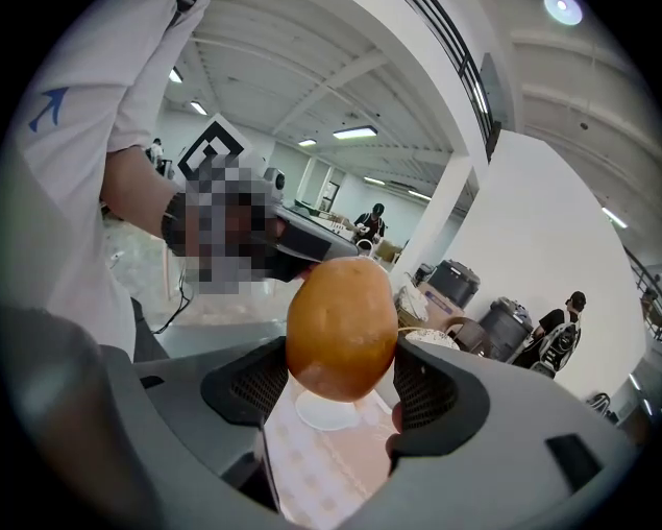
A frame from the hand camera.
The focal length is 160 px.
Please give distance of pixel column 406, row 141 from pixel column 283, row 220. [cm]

309.8 cm.

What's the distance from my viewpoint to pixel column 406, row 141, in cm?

207.8 cm.

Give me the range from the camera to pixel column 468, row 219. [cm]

186.9 cm.

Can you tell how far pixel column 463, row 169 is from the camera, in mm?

1312 mm.

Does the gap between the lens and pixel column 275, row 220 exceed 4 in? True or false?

True.

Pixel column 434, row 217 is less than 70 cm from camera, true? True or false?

False.

